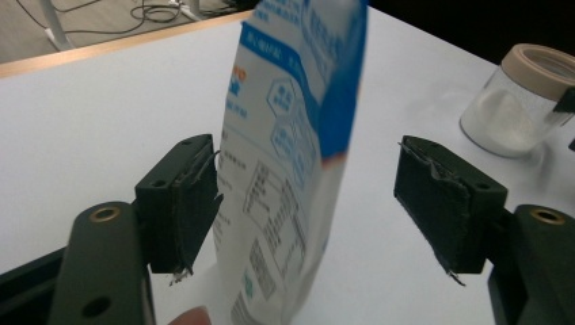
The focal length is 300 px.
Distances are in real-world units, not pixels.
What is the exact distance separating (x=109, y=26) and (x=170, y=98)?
1.774m

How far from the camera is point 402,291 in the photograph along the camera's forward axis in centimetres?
20.0

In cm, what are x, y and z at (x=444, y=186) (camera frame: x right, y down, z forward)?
(4.4, 0.7, 8.2)

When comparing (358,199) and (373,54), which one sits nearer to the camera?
(358,199)

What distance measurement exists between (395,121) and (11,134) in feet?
1.178

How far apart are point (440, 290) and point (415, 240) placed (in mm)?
39

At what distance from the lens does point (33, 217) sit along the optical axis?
7.63 inches

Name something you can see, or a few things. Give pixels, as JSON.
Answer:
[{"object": "pouch", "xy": [285, 169]}]

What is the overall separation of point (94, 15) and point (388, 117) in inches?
79.81

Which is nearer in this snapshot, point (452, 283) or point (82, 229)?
point (82, 229)

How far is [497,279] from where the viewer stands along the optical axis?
7.1 centimetres

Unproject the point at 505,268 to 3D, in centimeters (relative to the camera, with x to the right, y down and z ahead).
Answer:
(5.2, 2.5, 6.9)

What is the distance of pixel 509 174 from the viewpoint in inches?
11.91

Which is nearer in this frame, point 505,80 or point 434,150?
point 434,150

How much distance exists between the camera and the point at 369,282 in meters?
0.200

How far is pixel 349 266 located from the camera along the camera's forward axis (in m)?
0.206

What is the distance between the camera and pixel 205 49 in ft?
1.223

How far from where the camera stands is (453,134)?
33.3 cm
